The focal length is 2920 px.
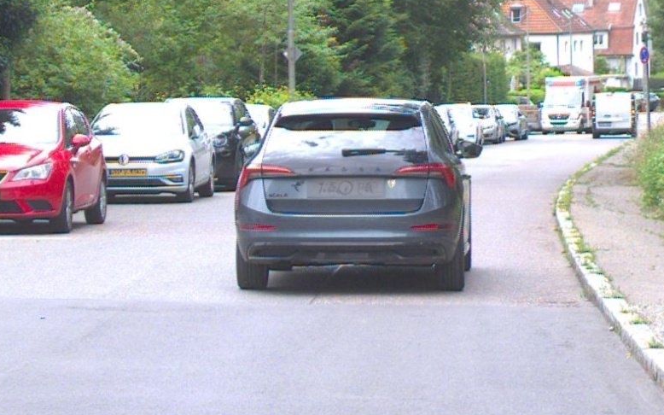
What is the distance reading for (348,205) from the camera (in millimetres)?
21010

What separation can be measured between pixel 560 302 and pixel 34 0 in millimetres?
22318

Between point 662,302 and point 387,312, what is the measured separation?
74.0 inches

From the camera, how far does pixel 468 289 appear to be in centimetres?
2142

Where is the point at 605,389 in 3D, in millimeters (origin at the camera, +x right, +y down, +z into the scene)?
(1403, 929, 15070)

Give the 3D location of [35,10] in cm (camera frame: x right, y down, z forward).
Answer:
(-431, -284, 4242)

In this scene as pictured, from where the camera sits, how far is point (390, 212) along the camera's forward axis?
2102cm

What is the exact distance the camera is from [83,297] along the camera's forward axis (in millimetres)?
21394

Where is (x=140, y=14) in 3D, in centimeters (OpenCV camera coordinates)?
(-386, -385, 5891)

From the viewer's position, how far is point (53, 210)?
30.9 m

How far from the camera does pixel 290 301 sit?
21068 mm

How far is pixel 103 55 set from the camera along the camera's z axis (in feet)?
168

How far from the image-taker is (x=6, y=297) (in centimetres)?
2141

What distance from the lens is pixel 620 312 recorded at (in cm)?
2016
